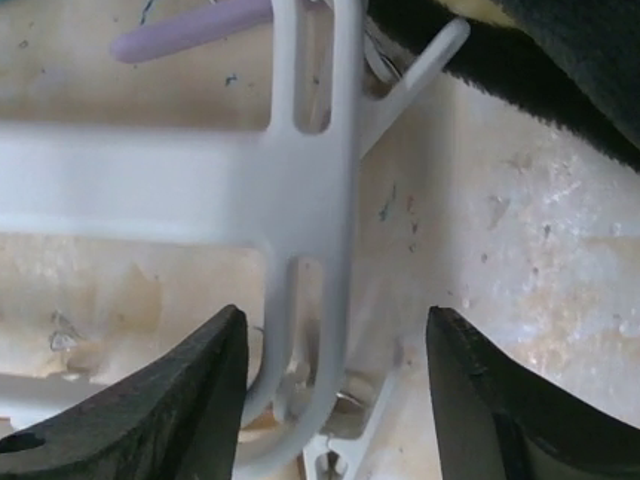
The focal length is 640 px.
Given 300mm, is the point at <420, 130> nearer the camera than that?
Yes
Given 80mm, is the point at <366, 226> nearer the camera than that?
No
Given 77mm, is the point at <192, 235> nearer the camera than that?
No
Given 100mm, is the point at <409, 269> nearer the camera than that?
No
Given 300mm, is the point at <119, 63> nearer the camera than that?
Yes
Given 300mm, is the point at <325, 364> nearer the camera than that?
Yes
